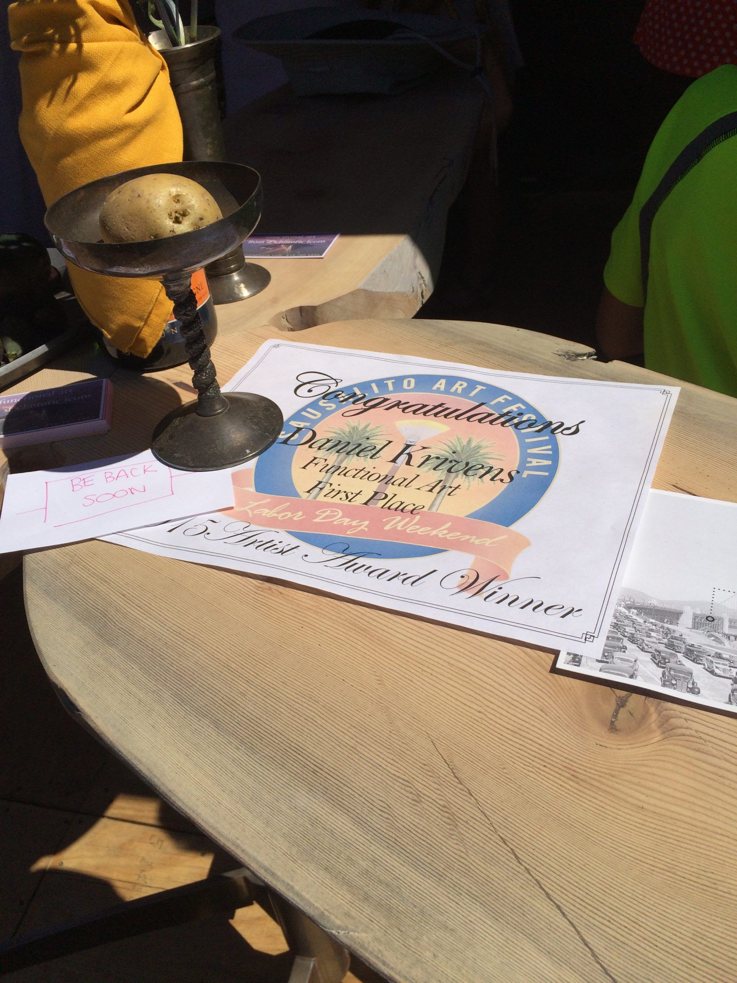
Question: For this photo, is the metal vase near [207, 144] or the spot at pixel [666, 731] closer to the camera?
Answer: The spot at pixel [666, 731]

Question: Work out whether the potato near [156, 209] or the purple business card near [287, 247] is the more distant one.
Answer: The purple business card

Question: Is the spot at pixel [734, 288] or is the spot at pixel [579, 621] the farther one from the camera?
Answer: The spot at pixel [734, 288]

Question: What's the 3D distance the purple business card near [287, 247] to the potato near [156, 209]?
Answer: Approximately 13.5 inches

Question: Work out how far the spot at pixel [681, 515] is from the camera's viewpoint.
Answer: Approximately 22.5 inches

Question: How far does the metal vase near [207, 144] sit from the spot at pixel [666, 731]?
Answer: Approximately 22.6 inches

